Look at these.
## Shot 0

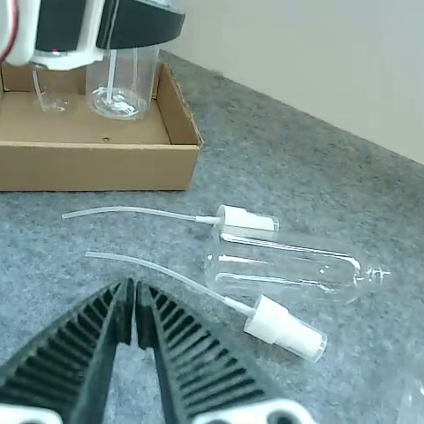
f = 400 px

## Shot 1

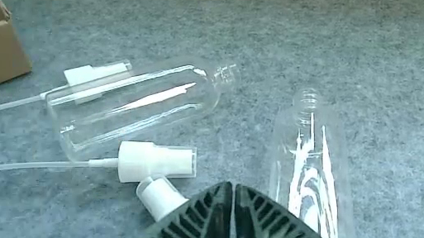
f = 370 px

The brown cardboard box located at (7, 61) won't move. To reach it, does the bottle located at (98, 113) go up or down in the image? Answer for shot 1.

up

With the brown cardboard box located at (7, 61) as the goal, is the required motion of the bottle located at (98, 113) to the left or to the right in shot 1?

left

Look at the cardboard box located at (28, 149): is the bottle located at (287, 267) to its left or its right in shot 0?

right

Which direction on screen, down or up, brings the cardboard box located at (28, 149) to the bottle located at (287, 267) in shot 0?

down

